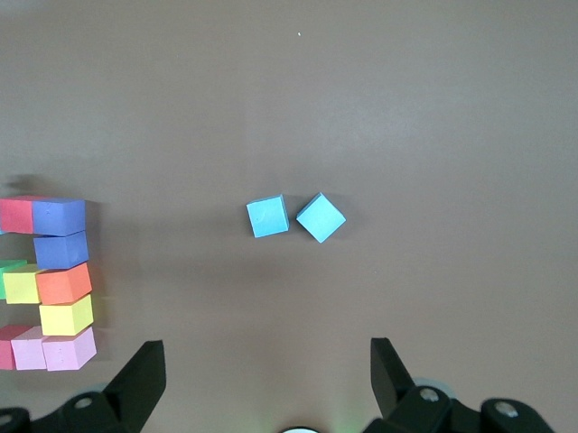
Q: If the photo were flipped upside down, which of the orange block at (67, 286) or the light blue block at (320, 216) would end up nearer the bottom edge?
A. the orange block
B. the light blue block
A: B.
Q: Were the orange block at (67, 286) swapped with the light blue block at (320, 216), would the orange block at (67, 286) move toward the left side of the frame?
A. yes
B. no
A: B.
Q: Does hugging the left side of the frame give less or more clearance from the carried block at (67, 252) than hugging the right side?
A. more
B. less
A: B.
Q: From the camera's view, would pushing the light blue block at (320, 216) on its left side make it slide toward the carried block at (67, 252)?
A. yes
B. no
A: B.
